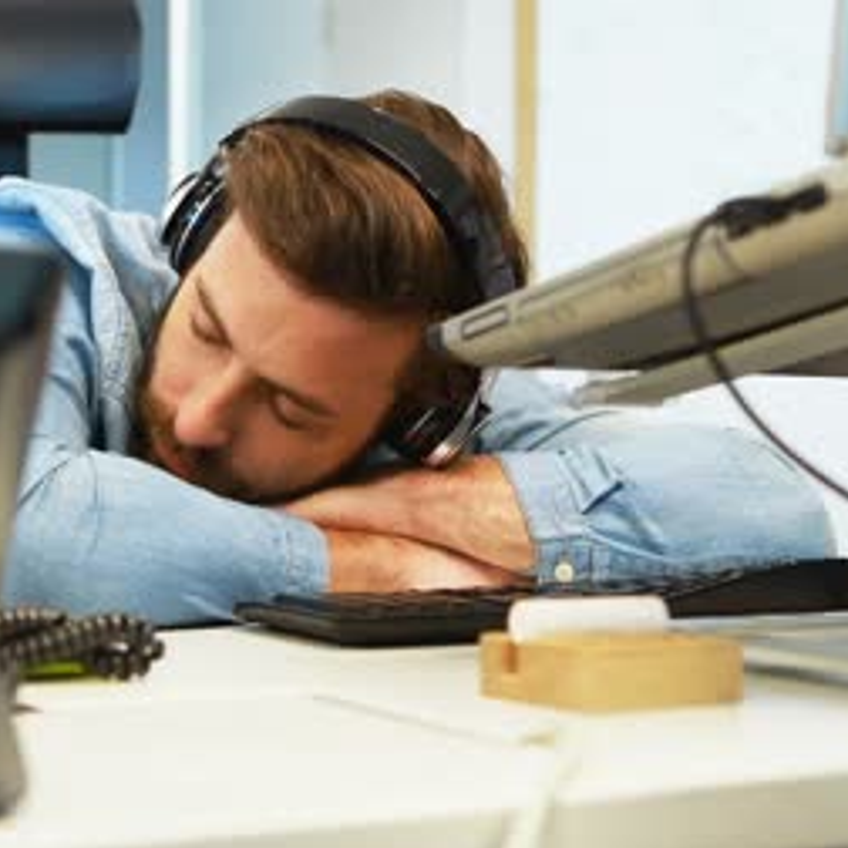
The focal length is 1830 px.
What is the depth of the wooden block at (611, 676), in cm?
66.1
